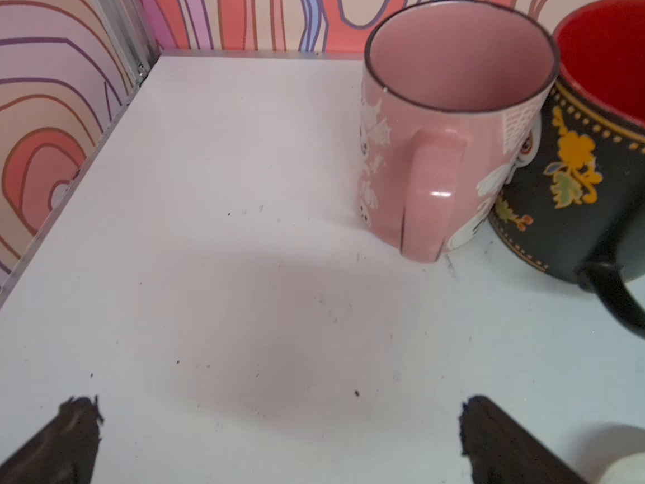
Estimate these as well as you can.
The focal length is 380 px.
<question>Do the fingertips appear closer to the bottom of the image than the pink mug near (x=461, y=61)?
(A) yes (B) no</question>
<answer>(A)</answer>
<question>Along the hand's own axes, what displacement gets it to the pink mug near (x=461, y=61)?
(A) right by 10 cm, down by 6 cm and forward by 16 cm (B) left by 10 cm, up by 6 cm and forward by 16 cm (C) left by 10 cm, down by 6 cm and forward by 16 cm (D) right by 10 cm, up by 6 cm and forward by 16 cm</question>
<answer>(D)</answer>
